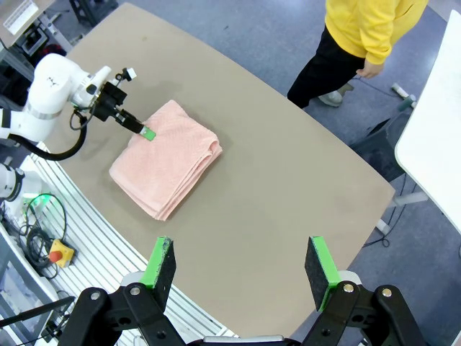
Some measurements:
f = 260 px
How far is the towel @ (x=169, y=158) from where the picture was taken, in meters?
Estimated at 0.643 m.
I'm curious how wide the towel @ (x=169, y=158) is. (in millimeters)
About 257 mm.
